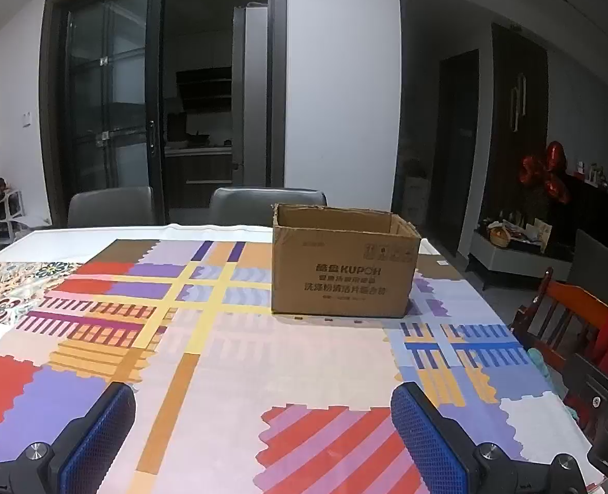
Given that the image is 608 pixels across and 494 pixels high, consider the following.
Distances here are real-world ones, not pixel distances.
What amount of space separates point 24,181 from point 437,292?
244.8 cm

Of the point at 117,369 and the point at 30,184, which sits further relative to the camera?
the point at 30,184

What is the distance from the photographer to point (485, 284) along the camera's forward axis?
2.356 meters

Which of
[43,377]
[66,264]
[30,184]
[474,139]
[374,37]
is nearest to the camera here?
[43,377]

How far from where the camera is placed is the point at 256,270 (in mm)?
675

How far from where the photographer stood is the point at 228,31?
3.035 meters

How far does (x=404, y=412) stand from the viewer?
0.097 meters

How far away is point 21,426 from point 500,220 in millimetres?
2992

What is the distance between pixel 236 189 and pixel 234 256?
1.102 feet

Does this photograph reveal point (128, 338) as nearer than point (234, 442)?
No

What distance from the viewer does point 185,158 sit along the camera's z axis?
3474mm

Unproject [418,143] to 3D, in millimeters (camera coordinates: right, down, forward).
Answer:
(1450, -1318, 3681)

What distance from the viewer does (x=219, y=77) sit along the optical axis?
3.277 metres

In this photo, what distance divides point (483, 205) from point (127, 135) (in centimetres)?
275.8

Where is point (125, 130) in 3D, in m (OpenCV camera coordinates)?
(-1.039, -0.751, 1.623)

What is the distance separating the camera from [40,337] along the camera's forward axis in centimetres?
38.4

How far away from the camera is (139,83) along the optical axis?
152.7cm

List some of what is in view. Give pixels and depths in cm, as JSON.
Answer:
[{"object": "open-topped cardboard box", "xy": [341, 266], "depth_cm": 49.1}, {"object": "patchwork tablecloth", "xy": [215, 383], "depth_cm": 36.0}, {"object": "table", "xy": [24, 248], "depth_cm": 76.6}]
